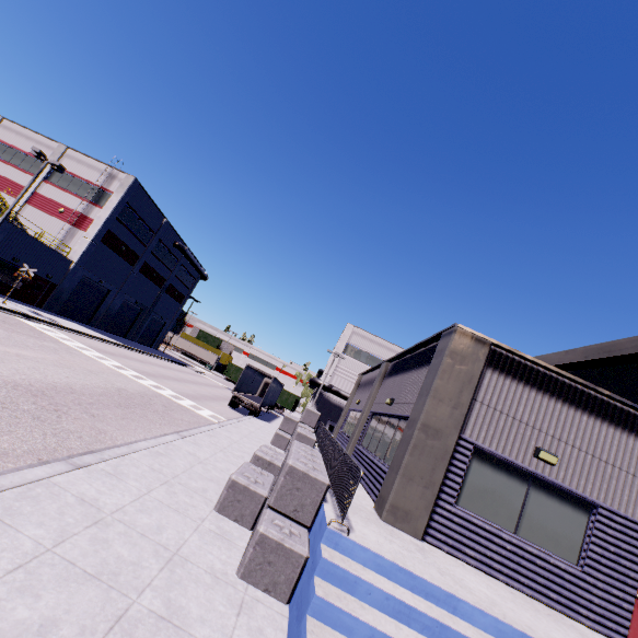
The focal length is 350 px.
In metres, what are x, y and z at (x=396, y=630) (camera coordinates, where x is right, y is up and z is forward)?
(1.02, -4.14, 4.76)

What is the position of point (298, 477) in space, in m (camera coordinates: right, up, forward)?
(-0.43, -3.19, 7.08)

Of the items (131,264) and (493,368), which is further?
(131,264)

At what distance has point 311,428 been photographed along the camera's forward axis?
66.8 feet

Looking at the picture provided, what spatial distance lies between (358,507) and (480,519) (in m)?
2.88

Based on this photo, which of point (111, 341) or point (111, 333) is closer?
point (111, 341)

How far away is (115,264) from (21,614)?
129 ft

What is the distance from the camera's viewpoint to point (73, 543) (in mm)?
4606

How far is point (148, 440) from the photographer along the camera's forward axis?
10.1 meters

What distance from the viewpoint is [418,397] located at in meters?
9.49

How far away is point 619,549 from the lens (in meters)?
8.33

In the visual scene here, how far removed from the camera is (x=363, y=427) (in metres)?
16.1

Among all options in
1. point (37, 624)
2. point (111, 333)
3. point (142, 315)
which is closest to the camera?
point (37, 624)

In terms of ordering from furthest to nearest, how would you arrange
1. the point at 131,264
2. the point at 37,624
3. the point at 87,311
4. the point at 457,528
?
the point at 131,264 → the point at 87,311 → the point at 457,528 → the point at 37,624

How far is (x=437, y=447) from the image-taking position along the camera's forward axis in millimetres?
8464

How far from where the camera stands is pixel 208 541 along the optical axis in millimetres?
6410

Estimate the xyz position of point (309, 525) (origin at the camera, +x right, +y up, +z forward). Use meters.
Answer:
(-0.20, -4.04, 6.89)

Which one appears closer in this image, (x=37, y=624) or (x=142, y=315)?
(x=37, y=624)

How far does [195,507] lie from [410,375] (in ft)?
25.5

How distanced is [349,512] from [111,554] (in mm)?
4396

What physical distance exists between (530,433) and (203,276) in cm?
5329

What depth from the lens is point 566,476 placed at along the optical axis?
864 cm

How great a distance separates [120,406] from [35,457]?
699 centimetres
